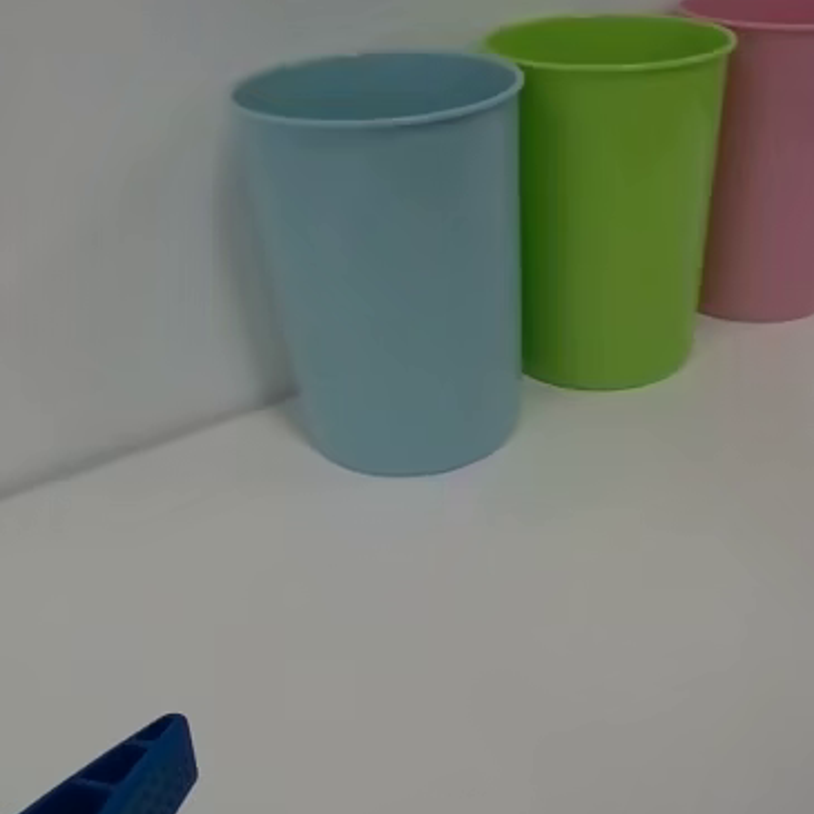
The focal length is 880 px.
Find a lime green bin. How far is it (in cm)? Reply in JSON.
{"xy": [609, 217], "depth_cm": 56.2}
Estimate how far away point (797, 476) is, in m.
0.55
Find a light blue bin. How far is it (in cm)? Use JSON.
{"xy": [402, 282], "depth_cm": 48.5}
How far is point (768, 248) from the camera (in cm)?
68.2
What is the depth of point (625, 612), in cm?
45.8
